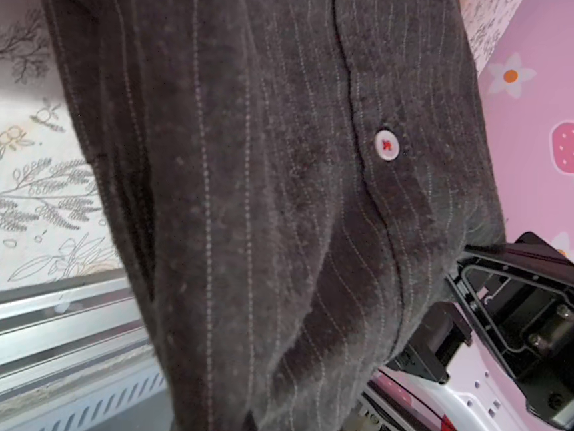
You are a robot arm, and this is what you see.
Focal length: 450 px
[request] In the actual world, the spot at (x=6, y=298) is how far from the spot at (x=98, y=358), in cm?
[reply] 9.7
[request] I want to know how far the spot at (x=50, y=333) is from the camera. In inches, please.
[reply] 9.2
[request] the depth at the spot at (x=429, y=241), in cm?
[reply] 21.6
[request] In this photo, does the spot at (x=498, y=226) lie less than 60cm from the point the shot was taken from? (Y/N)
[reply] Y
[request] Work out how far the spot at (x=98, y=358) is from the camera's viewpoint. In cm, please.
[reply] 28.2
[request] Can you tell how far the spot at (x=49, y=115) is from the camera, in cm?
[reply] 16.3
